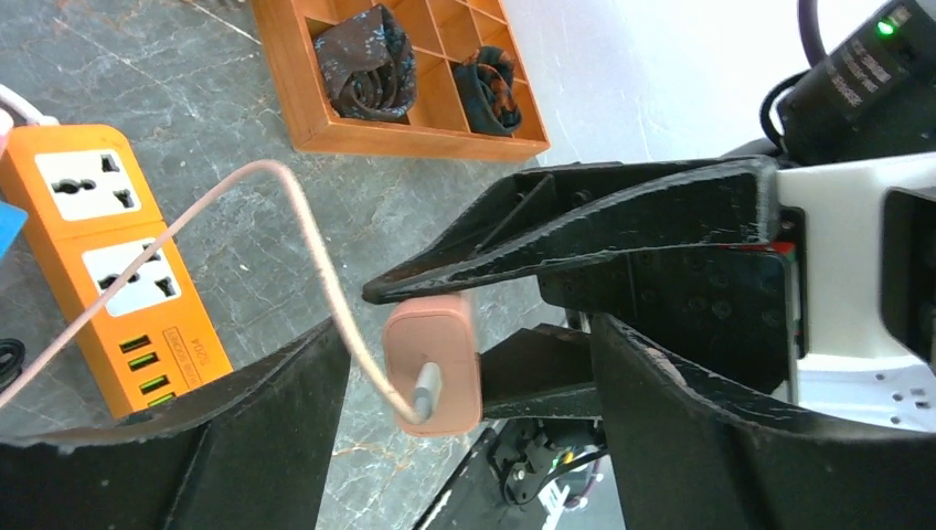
So is the brown plug located at (x=431, y=328) left of the fingers, or right of them?
Left.
So is the orange socket strip located at (x=73, y=179) left of the fingers, or right of them?
Left.
The orange socket strip located at (x=73, y=179): still ahead of the fingertips after they advance 4.6 cm in the direction they face?
Yes.
